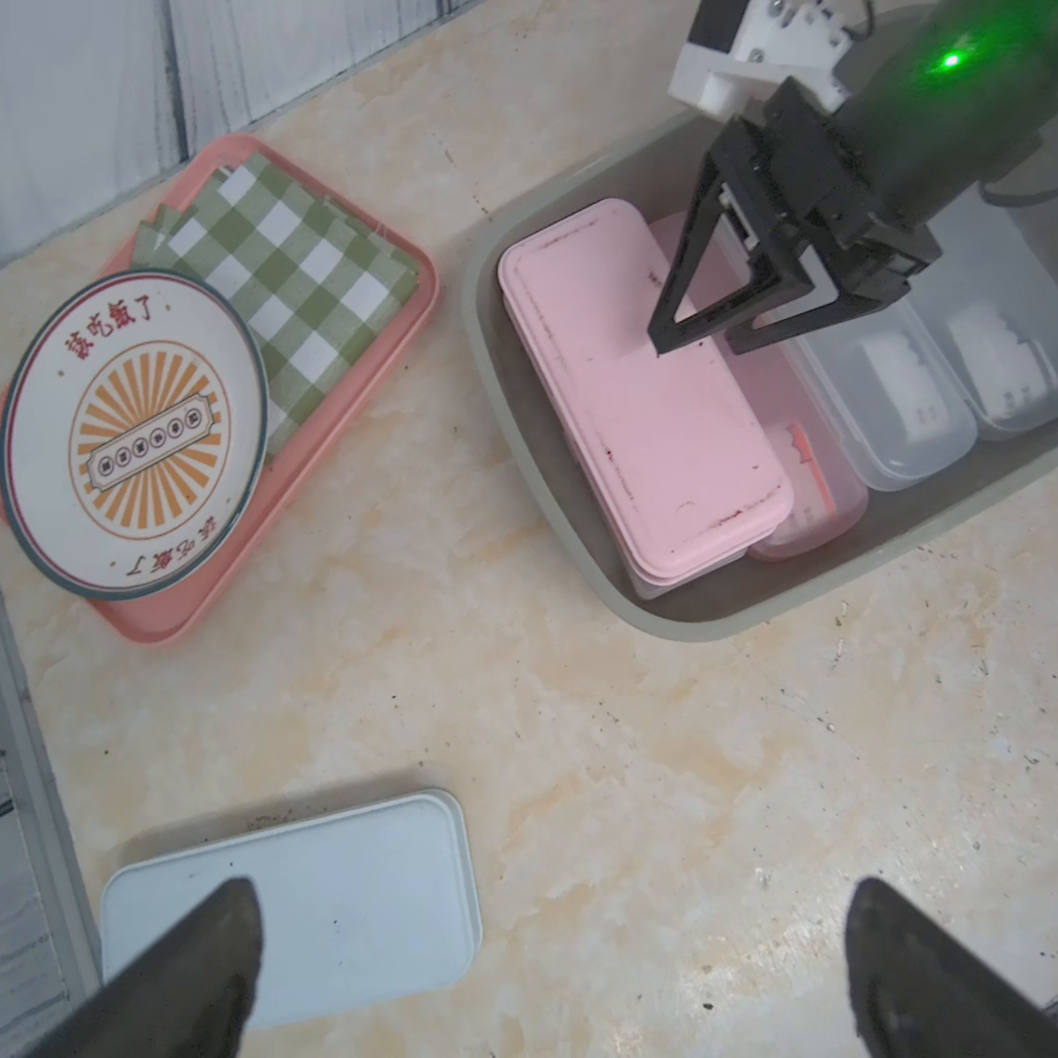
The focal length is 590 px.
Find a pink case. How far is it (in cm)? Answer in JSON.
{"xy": [669, 443], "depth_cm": 31.1}
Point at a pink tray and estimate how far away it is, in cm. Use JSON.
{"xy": [152, 619], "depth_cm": 37.7}
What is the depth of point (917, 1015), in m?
0.074
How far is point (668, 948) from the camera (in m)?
0.315
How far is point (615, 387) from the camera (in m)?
0.319
